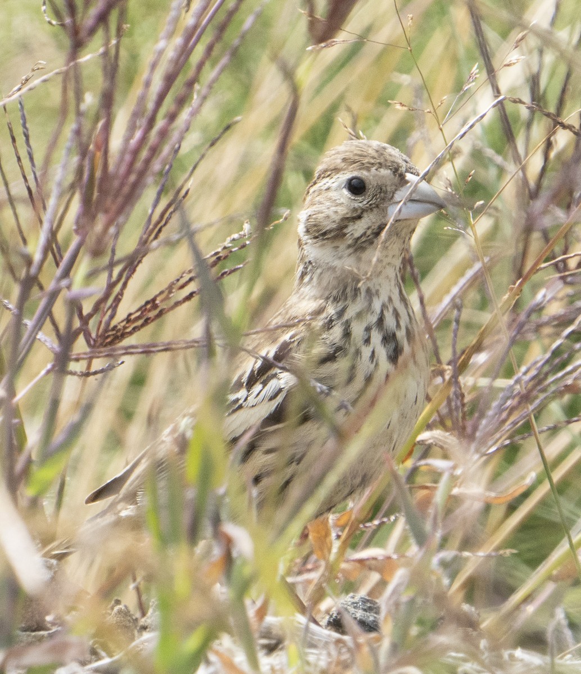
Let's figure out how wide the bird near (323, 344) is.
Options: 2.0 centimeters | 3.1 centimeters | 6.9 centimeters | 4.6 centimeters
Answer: 4.6 centimeters
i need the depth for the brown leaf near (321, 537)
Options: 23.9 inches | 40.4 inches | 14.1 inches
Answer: 14.1 inches
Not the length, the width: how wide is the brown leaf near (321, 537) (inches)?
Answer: 0.2 inches
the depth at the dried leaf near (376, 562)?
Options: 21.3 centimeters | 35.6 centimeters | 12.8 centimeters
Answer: 35.6 centimeters
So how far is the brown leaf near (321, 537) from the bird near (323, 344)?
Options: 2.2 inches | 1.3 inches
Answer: 2.2 inches
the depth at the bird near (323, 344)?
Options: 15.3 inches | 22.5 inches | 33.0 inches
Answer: 15.3 inches
